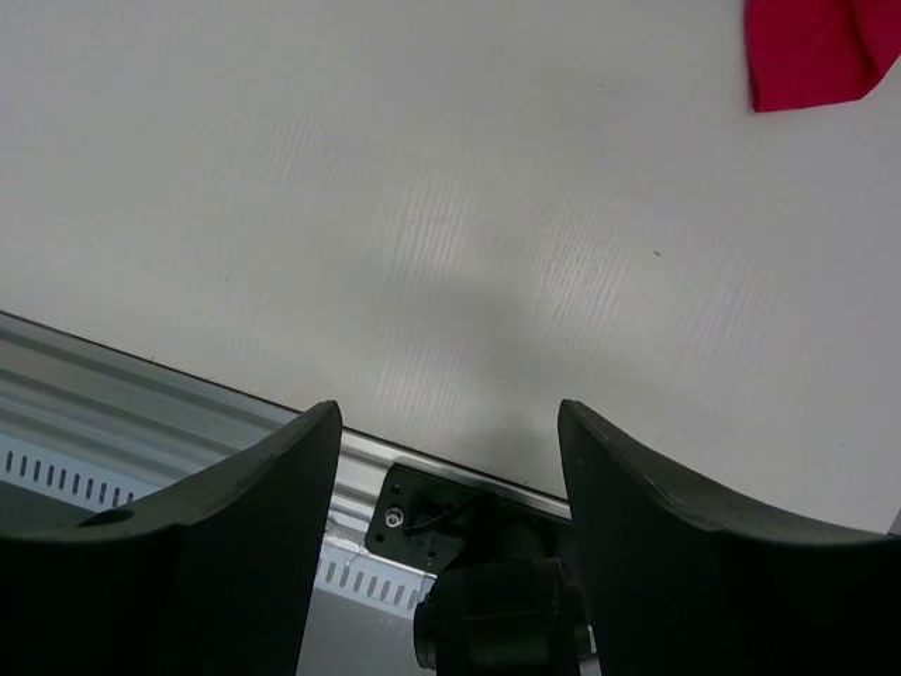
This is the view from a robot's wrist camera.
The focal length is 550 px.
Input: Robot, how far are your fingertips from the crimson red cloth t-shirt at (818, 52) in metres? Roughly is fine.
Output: 0.34 metres
